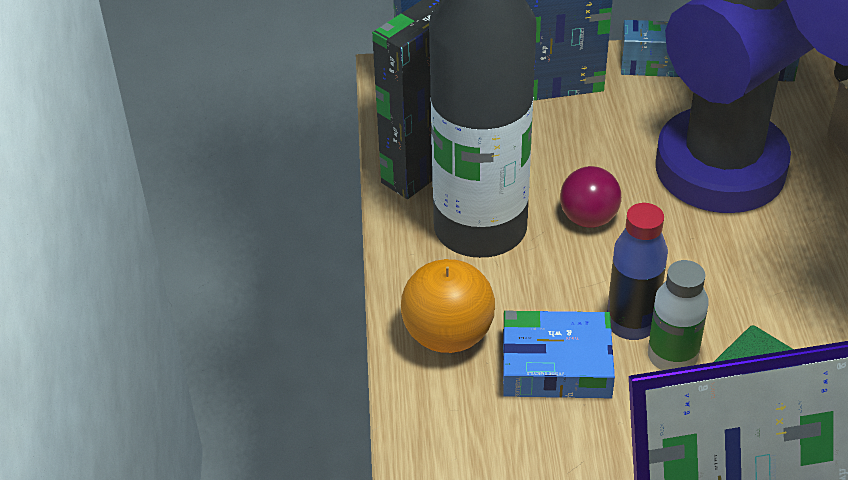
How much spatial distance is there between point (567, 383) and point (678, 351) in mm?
97

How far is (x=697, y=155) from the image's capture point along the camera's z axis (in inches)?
50.66

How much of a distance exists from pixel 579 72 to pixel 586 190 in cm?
19.8

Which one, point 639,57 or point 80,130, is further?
point 639,57

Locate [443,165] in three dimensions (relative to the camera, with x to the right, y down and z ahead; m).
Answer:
(0.017, -0.065, 1.194)

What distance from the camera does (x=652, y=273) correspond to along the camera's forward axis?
1.124 m

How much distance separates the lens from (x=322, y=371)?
2.073 meters

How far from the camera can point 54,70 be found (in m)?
1.205

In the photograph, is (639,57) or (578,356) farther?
(639,57)

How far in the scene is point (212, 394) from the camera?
2.047 metres

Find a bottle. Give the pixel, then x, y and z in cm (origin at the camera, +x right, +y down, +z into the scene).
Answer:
(679,317), at (20.6, 6.3, 110.5)

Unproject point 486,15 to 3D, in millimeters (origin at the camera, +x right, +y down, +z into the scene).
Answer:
(49, -177, 1079)

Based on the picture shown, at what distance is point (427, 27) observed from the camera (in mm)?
1200

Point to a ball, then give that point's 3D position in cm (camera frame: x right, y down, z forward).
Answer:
(590, 196), at (15.1, -3.9, 123.9)

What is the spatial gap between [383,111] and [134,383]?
0.456 m

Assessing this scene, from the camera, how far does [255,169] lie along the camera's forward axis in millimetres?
2394

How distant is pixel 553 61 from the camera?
1.377 metres

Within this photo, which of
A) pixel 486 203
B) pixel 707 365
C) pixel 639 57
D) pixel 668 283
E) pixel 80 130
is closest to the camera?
pixel 707 365

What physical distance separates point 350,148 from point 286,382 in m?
0.532
